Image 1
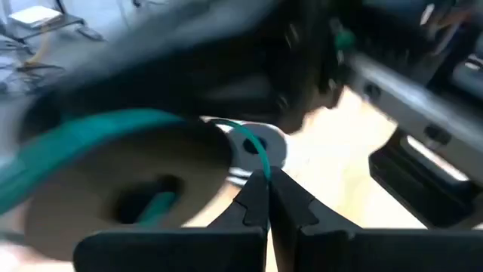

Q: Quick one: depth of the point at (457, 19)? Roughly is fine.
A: roughly 65 mm
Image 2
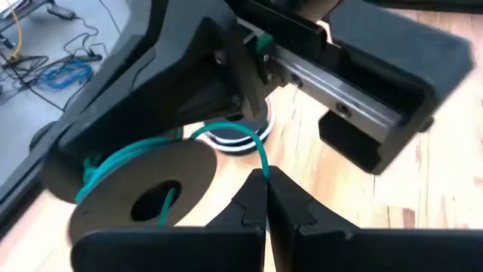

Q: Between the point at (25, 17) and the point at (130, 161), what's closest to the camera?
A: the point at (130, 161)
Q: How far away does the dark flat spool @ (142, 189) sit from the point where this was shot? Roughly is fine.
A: roughly 107 mm
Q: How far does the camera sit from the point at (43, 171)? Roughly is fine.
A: roughly 98 mm
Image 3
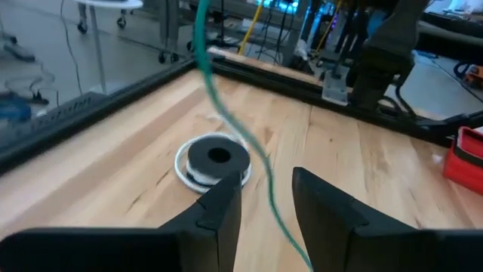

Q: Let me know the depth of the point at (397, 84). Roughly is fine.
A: roughly 442 mm
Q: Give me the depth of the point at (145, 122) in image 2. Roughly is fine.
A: roughly 100 mm
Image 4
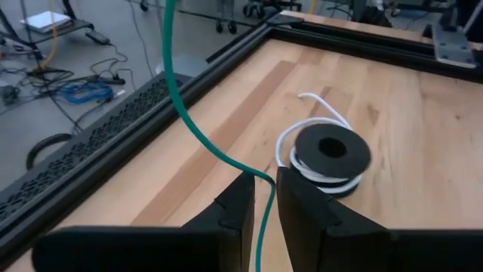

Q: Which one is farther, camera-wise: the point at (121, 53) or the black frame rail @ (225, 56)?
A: the point at (121, 53)
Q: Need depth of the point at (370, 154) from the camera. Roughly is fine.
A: roughly 216 mm
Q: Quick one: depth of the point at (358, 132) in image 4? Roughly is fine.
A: roughly 286 mm
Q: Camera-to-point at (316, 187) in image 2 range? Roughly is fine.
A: roughly 231 mm
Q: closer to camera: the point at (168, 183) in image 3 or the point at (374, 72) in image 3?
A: the point at (168, 183) in image 3
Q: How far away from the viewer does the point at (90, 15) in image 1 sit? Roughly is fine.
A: roughly 2533 mm
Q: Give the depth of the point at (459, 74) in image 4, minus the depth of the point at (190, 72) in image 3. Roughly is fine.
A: -144 mm
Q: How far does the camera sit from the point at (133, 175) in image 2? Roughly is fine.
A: roughly 101 mm
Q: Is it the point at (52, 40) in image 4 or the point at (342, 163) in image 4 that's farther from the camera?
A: the point at (52, 40) in image 4
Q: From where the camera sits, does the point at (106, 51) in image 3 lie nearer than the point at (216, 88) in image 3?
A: nope
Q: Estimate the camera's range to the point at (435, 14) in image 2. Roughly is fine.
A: roughly 347 mm
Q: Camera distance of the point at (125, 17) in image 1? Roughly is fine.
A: roughly 2533 mm
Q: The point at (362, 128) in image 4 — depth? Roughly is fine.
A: roughly 291 mm
